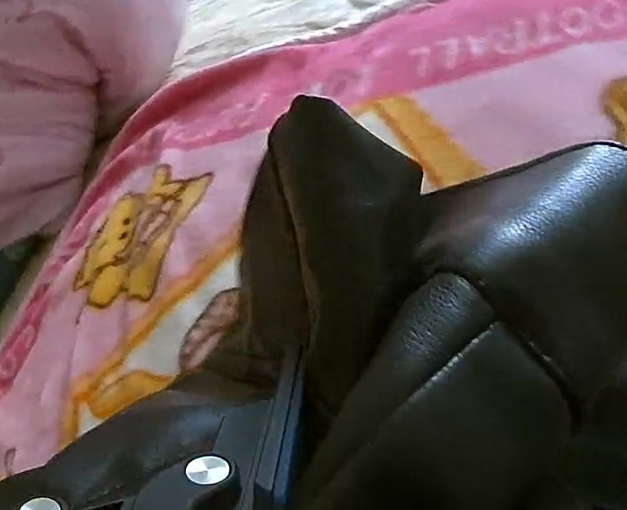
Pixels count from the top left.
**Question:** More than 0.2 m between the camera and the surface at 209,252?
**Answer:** Yes.

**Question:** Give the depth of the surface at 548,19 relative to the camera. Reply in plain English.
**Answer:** 0.411 m, roughly.

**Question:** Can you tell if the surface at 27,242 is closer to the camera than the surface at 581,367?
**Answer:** No.

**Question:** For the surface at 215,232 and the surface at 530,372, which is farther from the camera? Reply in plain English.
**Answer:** The surface at 215,232, I'd say.

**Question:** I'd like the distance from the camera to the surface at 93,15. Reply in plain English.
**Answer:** It's about 0.697 m away.

